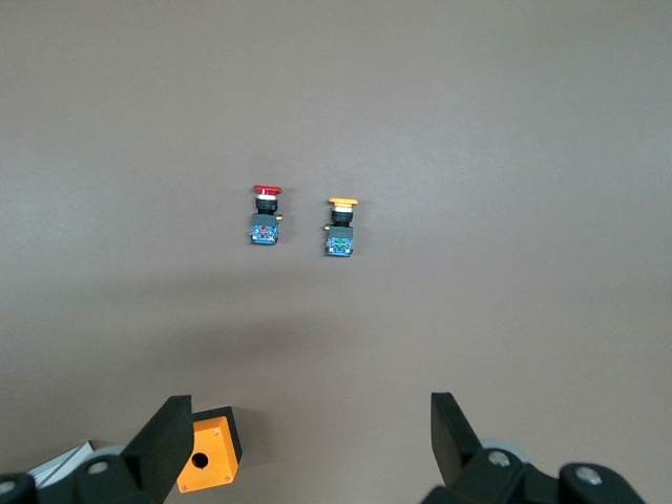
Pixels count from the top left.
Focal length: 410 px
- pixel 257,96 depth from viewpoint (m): 0.545
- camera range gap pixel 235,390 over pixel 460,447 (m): 0.465
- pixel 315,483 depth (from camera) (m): 0.594
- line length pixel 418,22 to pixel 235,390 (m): 0.567
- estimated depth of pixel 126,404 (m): 0.576
